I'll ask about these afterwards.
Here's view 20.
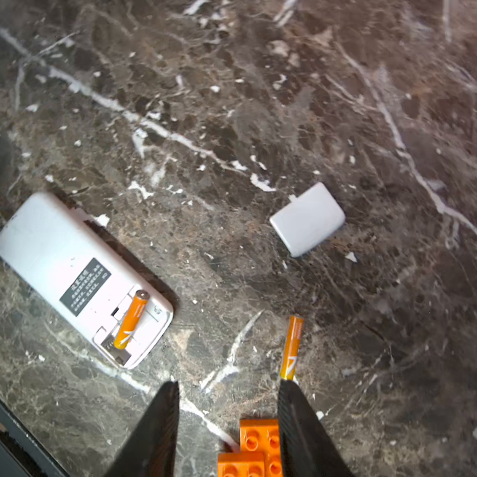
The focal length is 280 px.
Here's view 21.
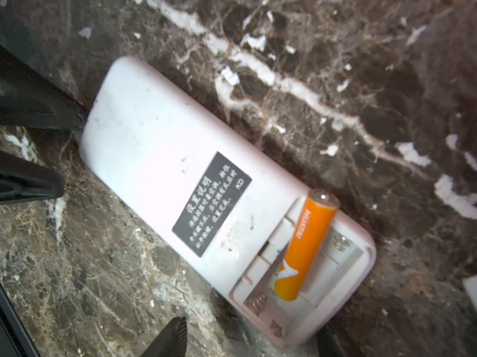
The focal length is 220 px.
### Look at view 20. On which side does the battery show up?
left

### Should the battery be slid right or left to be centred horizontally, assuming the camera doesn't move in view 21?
left

